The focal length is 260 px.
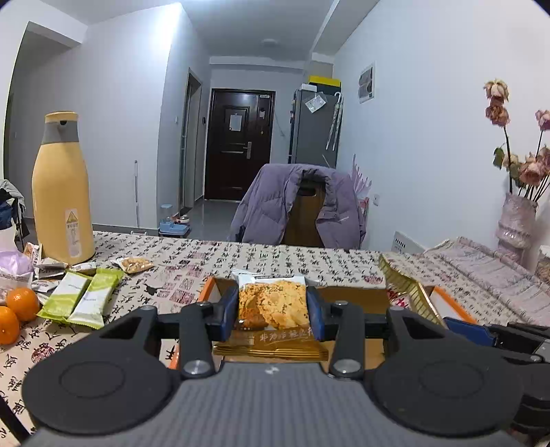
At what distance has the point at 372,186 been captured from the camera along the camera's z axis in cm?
197.9

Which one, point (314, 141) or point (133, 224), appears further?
point (314, 141)

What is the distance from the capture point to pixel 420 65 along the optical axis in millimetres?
1156

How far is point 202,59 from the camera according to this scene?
11.025 ft

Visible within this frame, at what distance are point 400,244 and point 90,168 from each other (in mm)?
3135

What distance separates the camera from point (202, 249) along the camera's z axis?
0.588 m

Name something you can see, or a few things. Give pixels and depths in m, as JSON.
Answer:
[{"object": "purple jacket", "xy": [269, 197], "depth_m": 1.166}, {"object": "patterned tablecloth", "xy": [275, 258], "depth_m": 0.572}, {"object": "biscuit packet", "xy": [273, 304], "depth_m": 0.137}, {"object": "open orange cardboard box", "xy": [447, 303], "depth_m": 0.292}, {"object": "tall yellow flask", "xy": [62, 193], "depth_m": 0.368}]

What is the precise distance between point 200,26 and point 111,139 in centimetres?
200.4

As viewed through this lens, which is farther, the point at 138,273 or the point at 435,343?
the point at 138,273

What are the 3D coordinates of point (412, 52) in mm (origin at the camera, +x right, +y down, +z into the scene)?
(918, -1163, 1204)

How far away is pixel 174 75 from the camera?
7.977 feet

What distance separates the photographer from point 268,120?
447.8 cm

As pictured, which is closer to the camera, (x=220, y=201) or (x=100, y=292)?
(x=100, y=292)

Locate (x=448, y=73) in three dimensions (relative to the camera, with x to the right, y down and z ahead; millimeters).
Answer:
(914, -814, 920)

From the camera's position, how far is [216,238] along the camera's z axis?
2.852m

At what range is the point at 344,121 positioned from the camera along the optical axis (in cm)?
271.5

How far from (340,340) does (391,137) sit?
6.286ft

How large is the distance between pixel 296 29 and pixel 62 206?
3.569m
